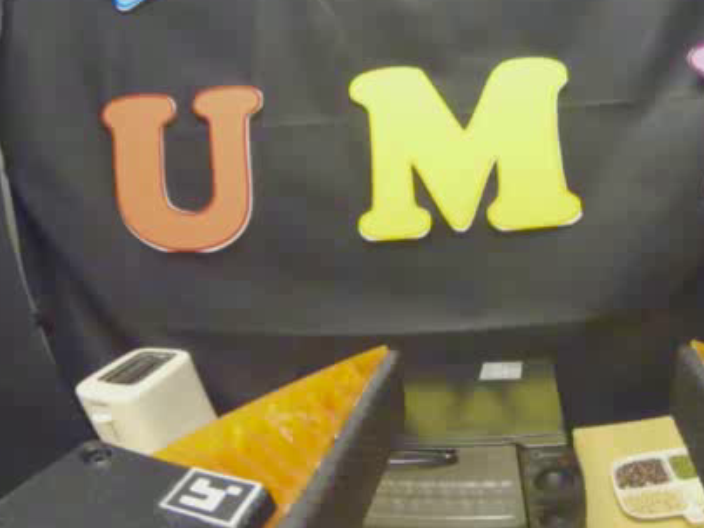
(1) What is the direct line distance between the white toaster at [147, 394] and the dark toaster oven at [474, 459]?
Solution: Around 20.0 inches
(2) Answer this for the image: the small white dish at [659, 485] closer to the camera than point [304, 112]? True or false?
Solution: True
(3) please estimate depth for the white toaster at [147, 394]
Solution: Around 30.9 inches
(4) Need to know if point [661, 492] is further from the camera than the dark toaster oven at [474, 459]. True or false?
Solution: True
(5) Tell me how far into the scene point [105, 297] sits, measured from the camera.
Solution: Around 40.8 inches
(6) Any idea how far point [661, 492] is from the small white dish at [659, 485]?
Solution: Around 0.7 inches
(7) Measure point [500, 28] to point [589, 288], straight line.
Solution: Around 19.5 inches
